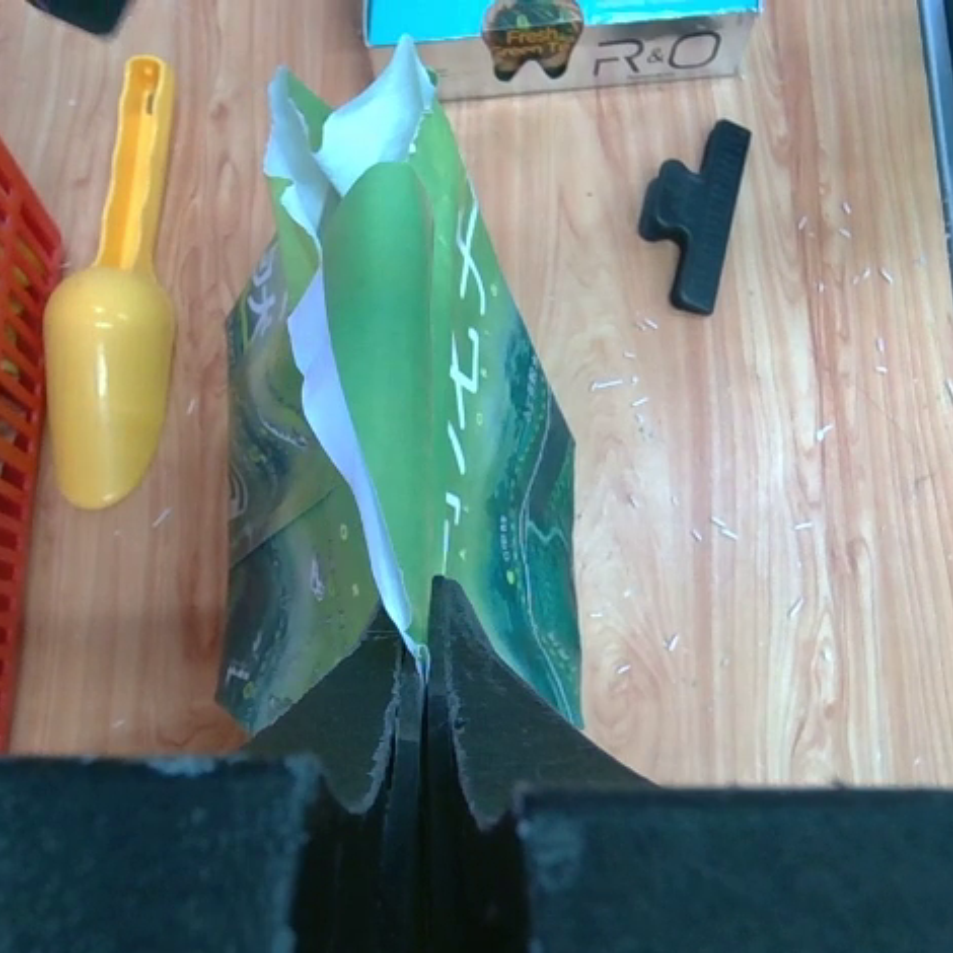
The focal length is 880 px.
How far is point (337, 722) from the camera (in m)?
0.09
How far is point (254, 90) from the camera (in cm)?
47.3
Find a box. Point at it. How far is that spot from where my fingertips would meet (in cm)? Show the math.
Where the fingertips would meet: at (425, 598), depth ≈ 14.9 cm
Box: at (497, 45), depth ≈ 42.6 cm
Ahead = object depth - fingertip depth = 42.6 - 14.9 = 27.7 cm
Right of the fingertips ≈ 3.3 cm
Down from the fingertips ≈ -23.7 cm
Total distance = √(ahead² + right² + down²) = √(27.7² + 3.3² + (-23.7)²) = 36.6 cm
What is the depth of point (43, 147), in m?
0.48
